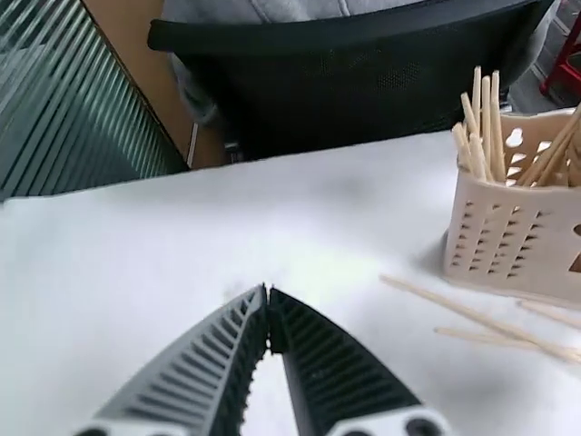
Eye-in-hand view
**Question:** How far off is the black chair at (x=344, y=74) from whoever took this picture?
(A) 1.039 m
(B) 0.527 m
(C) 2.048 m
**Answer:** (B) 0.527 m

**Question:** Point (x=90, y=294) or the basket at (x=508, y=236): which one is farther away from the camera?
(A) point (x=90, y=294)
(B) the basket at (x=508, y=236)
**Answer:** (A) point (x=90, y=294)

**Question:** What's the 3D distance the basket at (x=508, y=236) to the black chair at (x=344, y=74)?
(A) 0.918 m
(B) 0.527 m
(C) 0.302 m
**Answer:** (C) 0.302 m

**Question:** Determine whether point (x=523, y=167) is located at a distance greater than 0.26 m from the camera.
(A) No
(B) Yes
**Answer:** (B) Yes

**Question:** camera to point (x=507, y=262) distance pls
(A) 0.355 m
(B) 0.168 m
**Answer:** (A) 0.355 m

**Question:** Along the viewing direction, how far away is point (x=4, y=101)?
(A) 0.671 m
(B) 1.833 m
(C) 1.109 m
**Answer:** (A) 0.671 m

